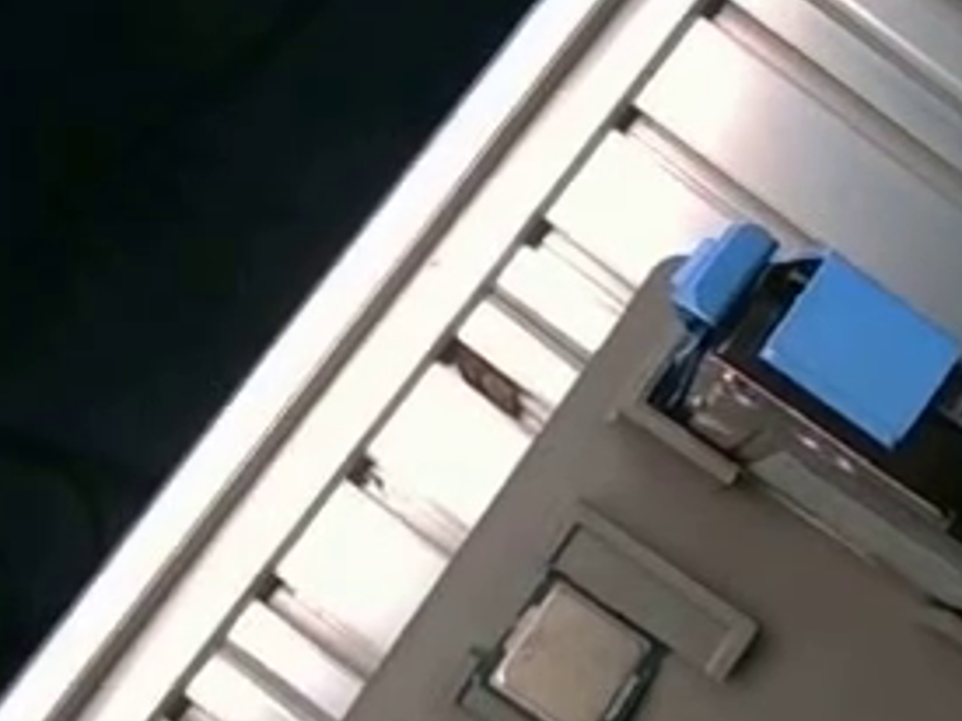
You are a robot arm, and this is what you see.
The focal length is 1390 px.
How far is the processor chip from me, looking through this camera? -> roughly 0.353 m
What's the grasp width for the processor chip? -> roughly 0.035 m
